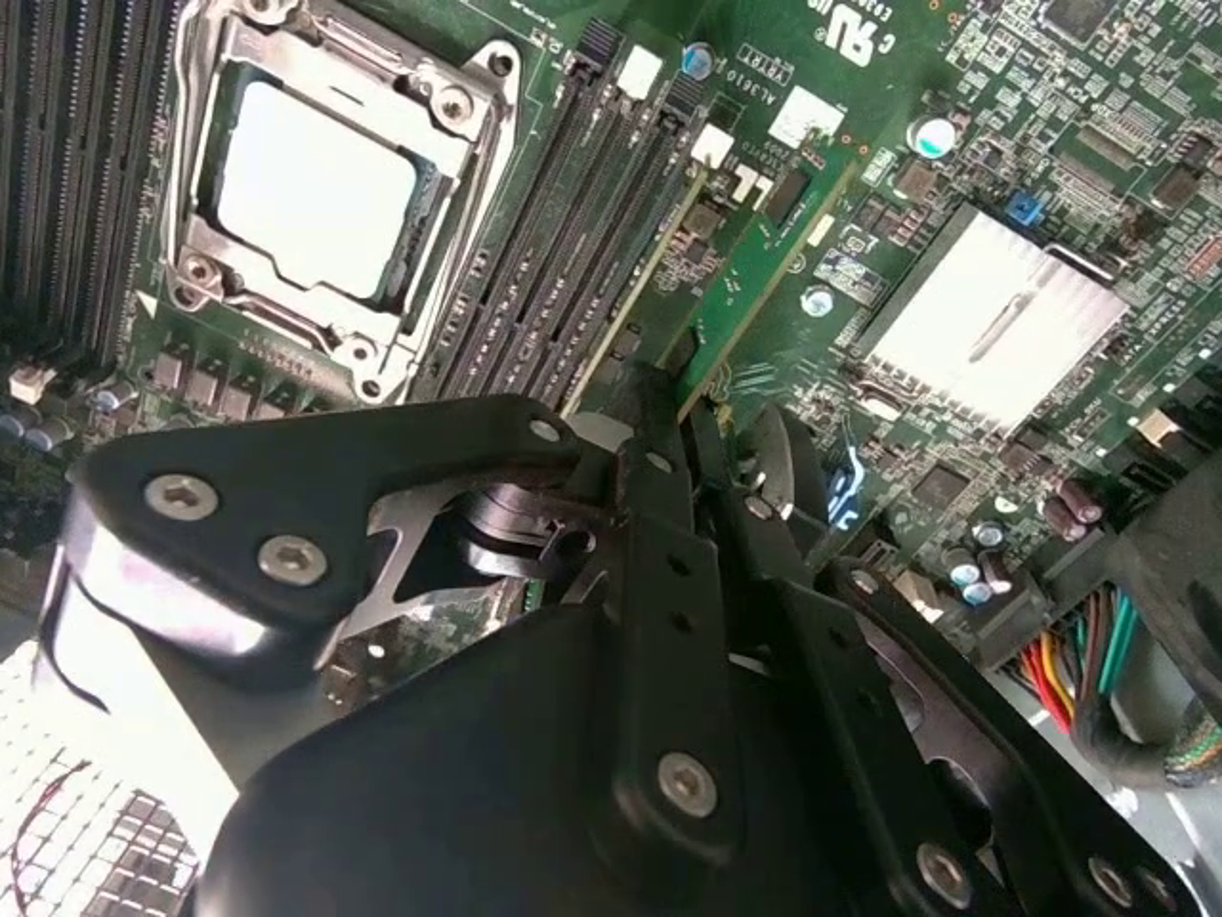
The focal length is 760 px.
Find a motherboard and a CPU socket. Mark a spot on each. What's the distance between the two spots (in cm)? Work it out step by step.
Motherboard: at (923, 228), depth ≈ 18.0 cm
CPU socket: at (340, 157), depth ≈ 17.8 cm
Offset in the image plane ≈ 14.0 cm
Depth offset = 18.0 - 17.8 = 0.2 cm
Straight-line distance = √(offset in the image plane² + depth offset²) = √(14.0² + 0.2²) = 14.0 cm
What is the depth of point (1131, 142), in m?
0.165
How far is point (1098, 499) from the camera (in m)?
0.206
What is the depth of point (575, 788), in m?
0.068
